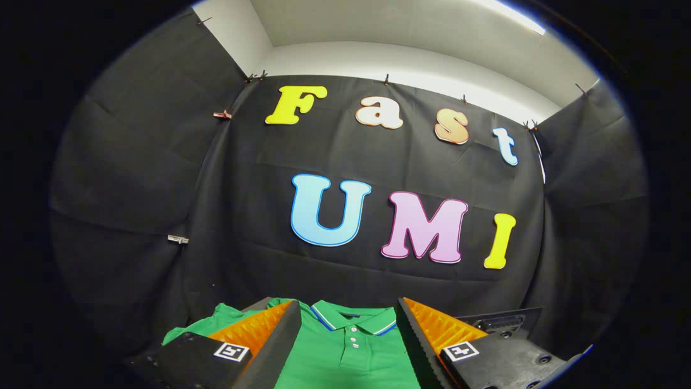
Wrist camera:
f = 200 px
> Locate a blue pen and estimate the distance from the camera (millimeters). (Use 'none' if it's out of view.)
none
> How far back from the lens is the spot at pixel (272, 277) (millimeters)? Roughly is fine. Digits only.
814
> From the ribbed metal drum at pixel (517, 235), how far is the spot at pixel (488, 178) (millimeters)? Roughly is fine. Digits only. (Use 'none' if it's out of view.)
none
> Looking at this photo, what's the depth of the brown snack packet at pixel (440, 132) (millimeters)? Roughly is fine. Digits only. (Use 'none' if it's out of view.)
none
> Give a pixel on a black cloth wall, and its distance along the optical axis in millimeters. (Use 'none' if it's out of view.)
(245, 232), 881 mm
